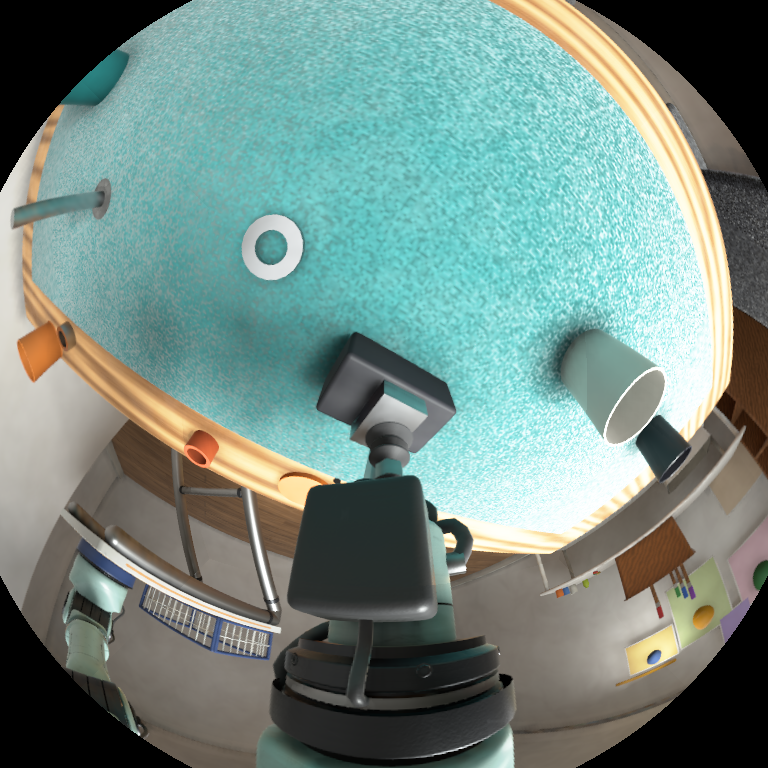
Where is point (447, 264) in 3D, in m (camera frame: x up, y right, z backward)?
(0.090, 0.048, -0.177)

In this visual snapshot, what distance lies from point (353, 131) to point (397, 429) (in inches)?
7.99

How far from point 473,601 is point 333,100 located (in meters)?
4.457

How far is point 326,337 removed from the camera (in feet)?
0.690

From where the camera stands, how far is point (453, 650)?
3.5 centimetres

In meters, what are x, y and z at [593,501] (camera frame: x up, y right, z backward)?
(-0.268, 0.477, -0.409)

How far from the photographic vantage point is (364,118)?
0.372 ft

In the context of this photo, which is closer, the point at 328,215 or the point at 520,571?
the point at 328,215

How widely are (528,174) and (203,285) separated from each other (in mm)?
286

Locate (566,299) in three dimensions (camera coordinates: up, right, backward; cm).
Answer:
(7.7, 16.6, -18.6)

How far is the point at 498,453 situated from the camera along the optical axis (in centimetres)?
29.1

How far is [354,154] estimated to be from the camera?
0.131m

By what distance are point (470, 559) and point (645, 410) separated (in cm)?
326.6

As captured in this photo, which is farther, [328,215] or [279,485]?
[279,485]

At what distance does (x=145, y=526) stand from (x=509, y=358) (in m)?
3.477

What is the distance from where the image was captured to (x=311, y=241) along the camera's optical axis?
0.548ft

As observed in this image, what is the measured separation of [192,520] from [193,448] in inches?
121.43

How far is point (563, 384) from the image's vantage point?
0.236 meters

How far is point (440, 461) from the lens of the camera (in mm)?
296

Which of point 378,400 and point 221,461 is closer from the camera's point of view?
point 378,400

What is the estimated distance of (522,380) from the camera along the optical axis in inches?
9.18

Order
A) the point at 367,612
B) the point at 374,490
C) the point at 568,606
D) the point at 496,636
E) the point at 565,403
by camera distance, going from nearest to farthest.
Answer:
the point at 367,612 < the point at 374,490 < the point at 565,403 < the point at 568,606 < the point at 496,636

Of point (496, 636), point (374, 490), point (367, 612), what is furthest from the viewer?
point (496, 636)
